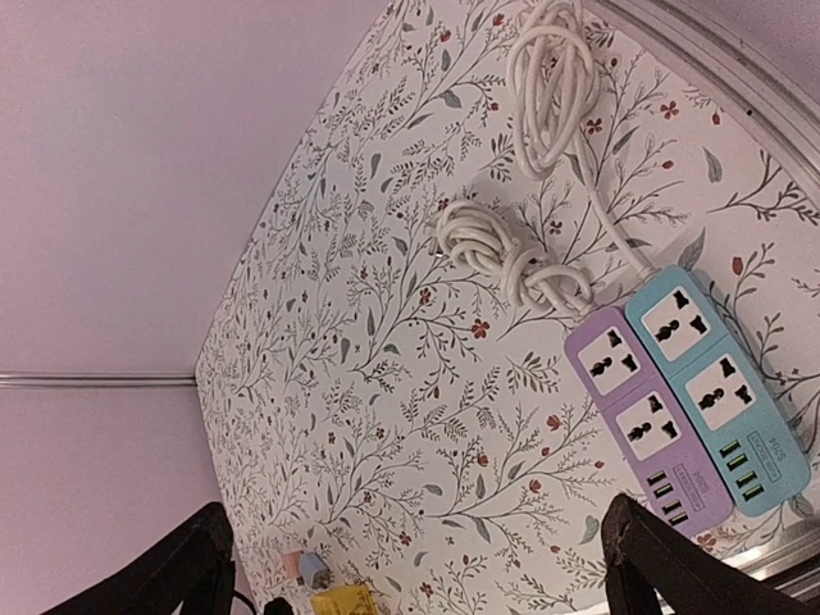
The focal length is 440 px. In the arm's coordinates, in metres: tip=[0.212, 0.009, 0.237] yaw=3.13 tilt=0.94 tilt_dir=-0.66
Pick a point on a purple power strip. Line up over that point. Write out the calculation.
Purple power strip: at (636, 402)
Where the gripper would land: (663, 406)
Gap right in the image ≈ -0.018 m
Gap up in the image ≈ 0.002 m
Image right, in the arm's axes = (cos(yaw), sin(yaw)) = (cos(3.13), sin(3.13)) = (-1.000, 0.012)
Image up, in the arm's axes = (-sin(yaw), cos(yaw)) = (-0.012, -1.000)
Move = gap right × image right + gap up × image up = -0.018 × (-1.000, 0.012) + 0.002 × (-0.012, -1.000) = (0.018, -0.002) m
New position = tip + move = (0.212, 0.009) + (0.018, -0.002) = (0.230, 0.007) m
Distance to move = √(0.018² + (-0.002)²) = 0.018 m
Lined up before the move (within 0.02 m)? 0.018 < 0.02, so yes
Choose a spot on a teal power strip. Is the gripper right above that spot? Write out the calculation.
Teal power strip: at (719, 387)
Where the gripper would land: (663, 406)
Gap right in the image ≈ 0.036 m
Gap up in the image ≈ 0.011 m
Image right, in the arm's axes = (cos(yaw), sin(yaw)) = (cos(3.13), sin(3.13)) = (-1.000, 0.012)
Image up, in the arm's axes = (-sin(yaw), cos(yaw)) = (-0.012, -1.000)
Move = gap right × image right + gap up × image up = 0.036 × (-1.000, 0.012) + 0.011 × (-0.012, -1.000) = (-0.036, -0.011) m
New position = tip + move = (0.212, 0.009) + (-0.036, -0.011) = (0.176, -0.002) m
Distance to move = √((-0.036)² + (-0.011)²) = 0.038 m
Lined up (within 0.02 m)? 0.038 ≥ 0.02, so no
